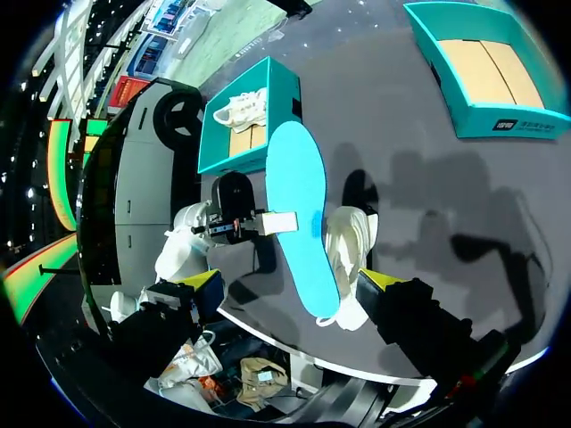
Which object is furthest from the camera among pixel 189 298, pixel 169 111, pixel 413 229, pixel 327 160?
pixel 169 111

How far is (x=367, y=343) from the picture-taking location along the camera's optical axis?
36.5 centimetres

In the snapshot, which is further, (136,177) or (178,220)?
(136,177)

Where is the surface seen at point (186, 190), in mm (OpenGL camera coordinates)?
(-1459, 212, -2386)

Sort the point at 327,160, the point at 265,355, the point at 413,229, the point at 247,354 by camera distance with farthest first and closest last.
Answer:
the point at 265,355 > the point at 247,354 > the point at 327,160 > the point at 413,229

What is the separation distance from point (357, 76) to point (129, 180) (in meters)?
2.52

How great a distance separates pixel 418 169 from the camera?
0.32 meters

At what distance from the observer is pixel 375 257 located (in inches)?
14.97

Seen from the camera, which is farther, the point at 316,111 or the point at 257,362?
the point at 257,362

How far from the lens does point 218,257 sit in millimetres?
789

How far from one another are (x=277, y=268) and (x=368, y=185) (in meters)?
0.36

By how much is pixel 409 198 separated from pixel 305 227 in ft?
0.86

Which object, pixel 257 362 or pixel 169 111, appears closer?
pixel 257 362

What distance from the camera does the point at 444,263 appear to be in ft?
0.91

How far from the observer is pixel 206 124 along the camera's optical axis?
0.65 m

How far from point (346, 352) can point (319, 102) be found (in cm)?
71.8

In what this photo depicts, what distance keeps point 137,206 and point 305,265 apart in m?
2.46

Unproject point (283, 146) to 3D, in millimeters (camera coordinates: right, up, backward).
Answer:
(-8, 73, -227)

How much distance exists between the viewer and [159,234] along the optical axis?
6.661ft

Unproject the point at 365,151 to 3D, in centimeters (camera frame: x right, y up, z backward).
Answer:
(17.4, 12.5, -39.8)

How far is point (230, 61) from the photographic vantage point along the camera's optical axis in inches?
91.75

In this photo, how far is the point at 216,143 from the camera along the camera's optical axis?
0.69 metres

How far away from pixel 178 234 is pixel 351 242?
367 millimetres
